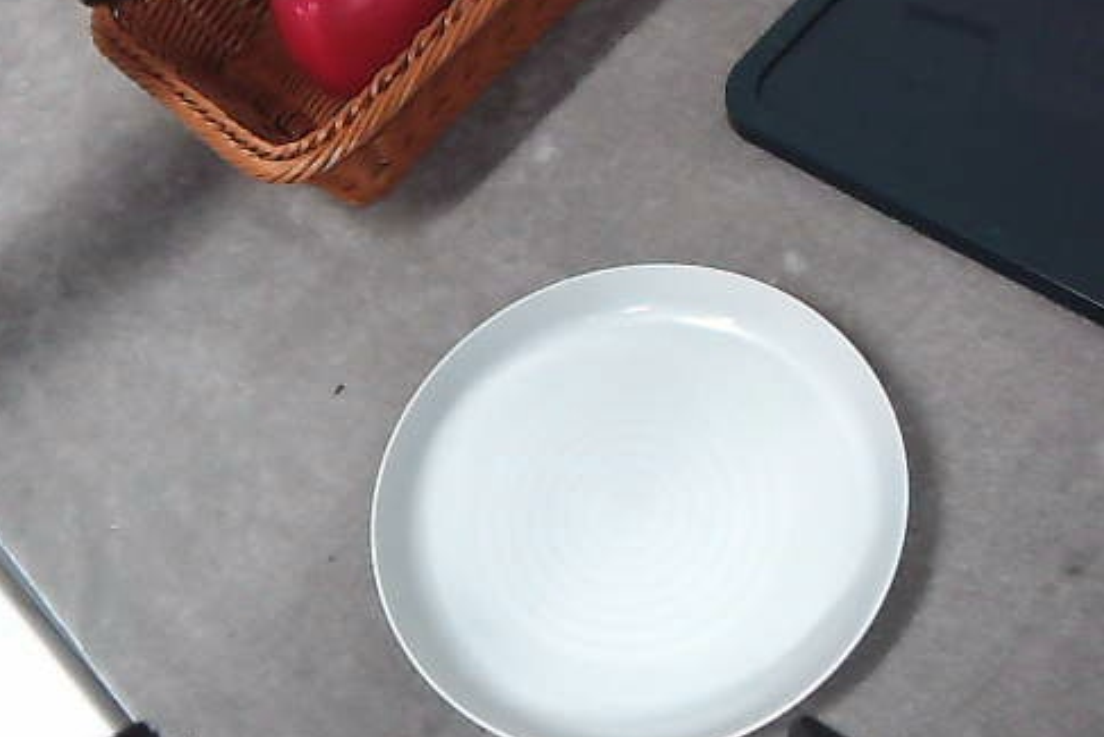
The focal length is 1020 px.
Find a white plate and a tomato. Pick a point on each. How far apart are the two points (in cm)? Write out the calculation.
White plate: at (640, 515), depth ~ 36.4 cm
Tomato: at (347, 21), depth ~ 43.9 cm
Offset in the image plane ~ 23.9 cm
Depth offset = 43.9 - 36.4 = 7.5 cm
Distance = sqrt(offset in the image plane**2 + depth offset**2) = sqrt(23.9**2 + 7.5**2) = 25.0 cm
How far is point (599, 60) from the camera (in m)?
0.456
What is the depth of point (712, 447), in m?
0.365
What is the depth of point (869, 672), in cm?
32.2
